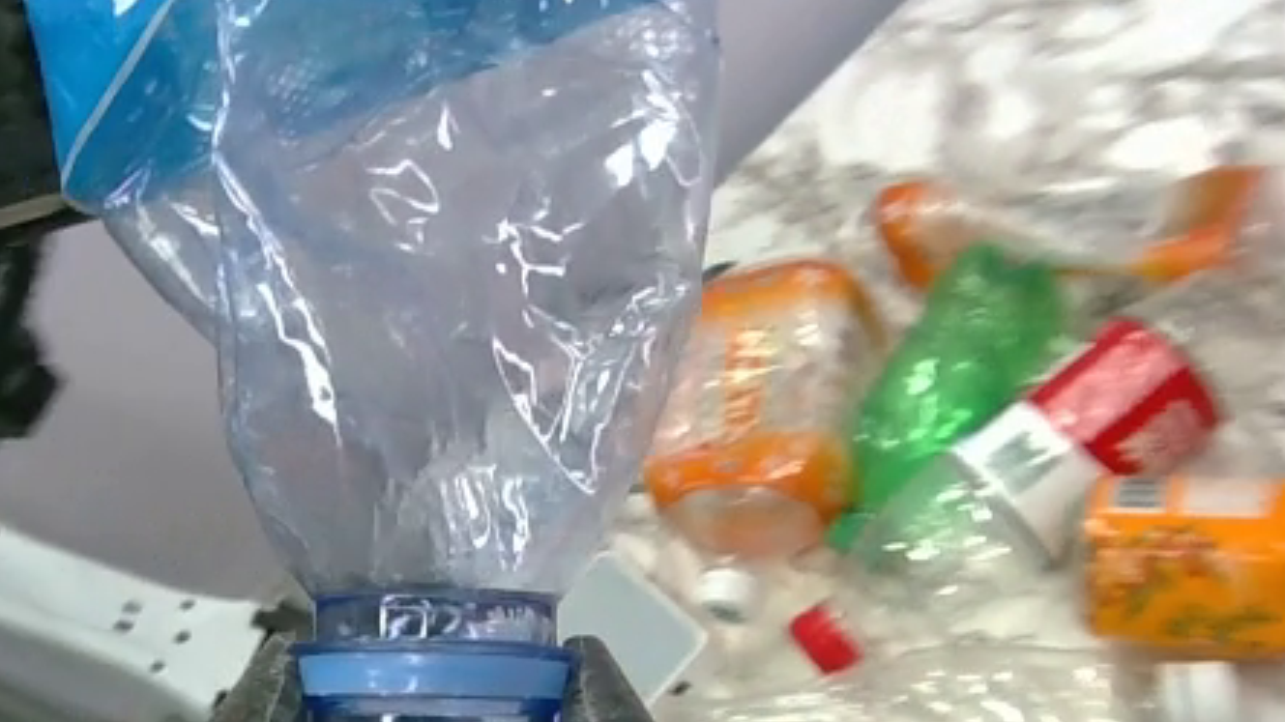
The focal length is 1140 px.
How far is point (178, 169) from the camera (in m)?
0.123
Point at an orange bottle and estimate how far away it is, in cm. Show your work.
Position in the image: (1205, 566)
Edges: (1253, 482), (1253, 656)
Span in pixels = 656 − 482 = 174 px
True span ≈ 6.1 cm
Distance = focal length × true span ÷ span in pixels = 1140 × 6.1 ÷ 174 = 40.0 cm
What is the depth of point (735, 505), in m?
0.547
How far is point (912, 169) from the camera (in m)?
0.682
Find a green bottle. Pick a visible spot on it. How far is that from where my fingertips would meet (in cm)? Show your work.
Where the fingertips would meet: at (457, 659), depth ≈ 14.9 cm
Green bottle: at (987, 334), depth ≈ 51.4 cm
Ahead = object depth − fingertip depth = 51.4 − 14.9 = 36.5 cm
Right of the fingertips ≈ 22.6 cm
Down from the fingertips ≈ -9.9 cm
Straight-line distance = √(ahead² + right² + down²) = √(36.5² + 22.6² + (-9.9)²) = 44.1 cm
